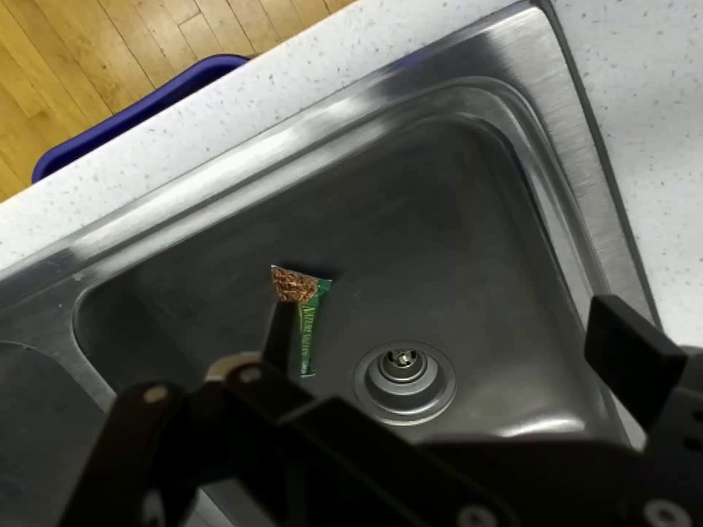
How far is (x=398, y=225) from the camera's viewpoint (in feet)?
1.653

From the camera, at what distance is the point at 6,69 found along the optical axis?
1147 millimetres

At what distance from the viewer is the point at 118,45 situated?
3.716 ft

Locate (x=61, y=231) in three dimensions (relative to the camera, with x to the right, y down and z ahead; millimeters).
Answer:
(-203, -22, 371)

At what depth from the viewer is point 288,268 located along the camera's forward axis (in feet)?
1.726

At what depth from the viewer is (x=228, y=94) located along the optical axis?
329mm

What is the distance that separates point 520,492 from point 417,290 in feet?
1.496

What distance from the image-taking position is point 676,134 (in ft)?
1.104

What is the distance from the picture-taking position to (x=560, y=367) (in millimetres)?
565

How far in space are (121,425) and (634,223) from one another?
357 millimetres

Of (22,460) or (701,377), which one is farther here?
(22,460)

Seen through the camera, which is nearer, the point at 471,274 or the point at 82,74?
the point at 471,274

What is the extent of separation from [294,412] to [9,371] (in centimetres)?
61.3

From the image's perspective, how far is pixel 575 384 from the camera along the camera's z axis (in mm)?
559

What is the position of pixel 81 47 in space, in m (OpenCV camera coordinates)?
(-0.579, -0.462, 1.132)

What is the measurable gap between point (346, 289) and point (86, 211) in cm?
25.6

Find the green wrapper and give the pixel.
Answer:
(308, 313)

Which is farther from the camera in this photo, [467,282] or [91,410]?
[91,410]
